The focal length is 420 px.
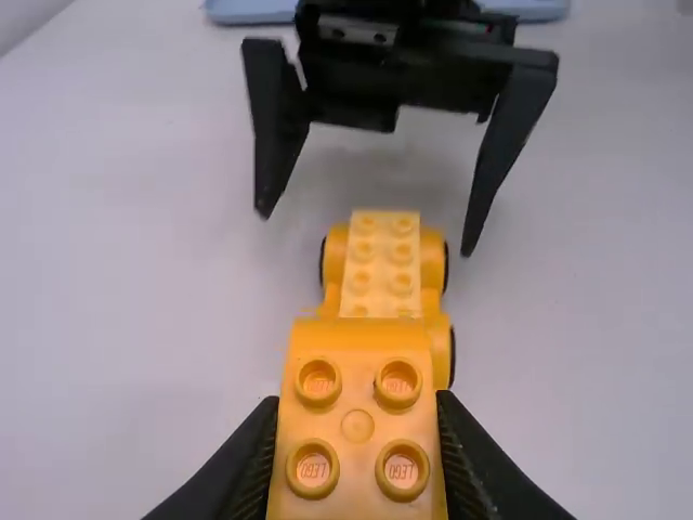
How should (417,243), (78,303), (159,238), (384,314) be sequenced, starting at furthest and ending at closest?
(159,238) → (78,303) → (417,243) → (384,314)

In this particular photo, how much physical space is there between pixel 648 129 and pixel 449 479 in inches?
12.81

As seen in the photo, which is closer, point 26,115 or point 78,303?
point 78,303

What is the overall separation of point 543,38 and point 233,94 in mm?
291

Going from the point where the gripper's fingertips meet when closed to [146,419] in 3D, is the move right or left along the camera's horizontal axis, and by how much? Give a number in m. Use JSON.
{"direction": "left", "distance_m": 0.089}

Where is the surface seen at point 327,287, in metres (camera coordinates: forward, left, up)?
(0.186, 0.012, -0.010)

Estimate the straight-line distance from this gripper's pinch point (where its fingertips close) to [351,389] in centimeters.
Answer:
1.0

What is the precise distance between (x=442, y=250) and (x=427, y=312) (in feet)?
0.11

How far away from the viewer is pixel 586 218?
0.24 metres

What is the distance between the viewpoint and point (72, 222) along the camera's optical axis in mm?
256

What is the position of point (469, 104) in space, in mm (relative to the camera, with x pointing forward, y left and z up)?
(208, -56, 79)

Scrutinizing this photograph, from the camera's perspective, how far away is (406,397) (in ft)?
0.28

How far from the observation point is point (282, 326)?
0.21m

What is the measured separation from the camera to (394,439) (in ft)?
0.27

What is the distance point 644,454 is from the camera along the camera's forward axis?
16.4 centimetres

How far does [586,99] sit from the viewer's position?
32.6cm

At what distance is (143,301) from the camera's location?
0.22 meters

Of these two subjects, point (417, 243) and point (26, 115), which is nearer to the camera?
point (417, 243)

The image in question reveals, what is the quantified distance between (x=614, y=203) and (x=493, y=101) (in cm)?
11.2

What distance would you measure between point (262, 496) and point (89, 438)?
14.3cm

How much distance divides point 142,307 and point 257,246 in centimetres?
6.7

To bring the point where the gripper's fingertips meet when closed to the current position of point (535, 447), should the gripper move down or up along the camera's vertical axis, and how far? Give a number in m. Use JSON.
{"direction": "down", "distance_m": 0.039}

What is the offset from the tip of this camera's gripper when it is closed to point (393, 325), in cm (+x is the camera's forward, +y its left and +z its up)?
(0.6, -0.9, 2.0)

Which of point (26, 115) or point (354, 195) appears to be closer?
point (354, 195)

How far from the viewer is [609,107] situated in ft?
1.04

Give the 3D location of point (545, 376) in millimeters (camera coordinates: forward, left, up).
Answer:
(185, -83, -49)

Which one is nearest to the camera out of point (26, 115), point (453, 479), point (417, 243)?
point (453, 479)
